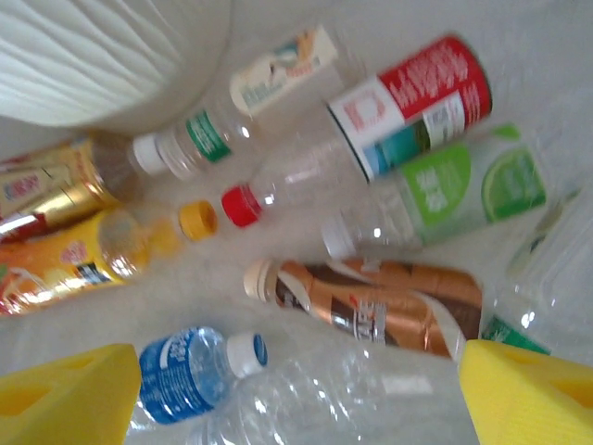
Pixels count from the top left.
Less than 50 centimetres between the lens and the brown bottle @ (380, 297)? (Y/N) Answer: Y
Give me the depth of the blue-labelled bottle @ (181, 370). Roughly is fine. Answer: approximately 25 centimetres
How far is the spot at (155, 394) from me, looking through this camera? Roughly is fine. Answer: approximately 26 centimetres
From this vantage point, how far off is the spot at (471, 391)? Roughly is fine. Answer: approximately 9 centimetres
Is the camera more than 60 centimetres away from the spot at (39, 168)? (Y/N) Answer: N
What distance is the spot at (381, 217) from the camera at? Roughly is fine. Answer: approximately 24 centimetres
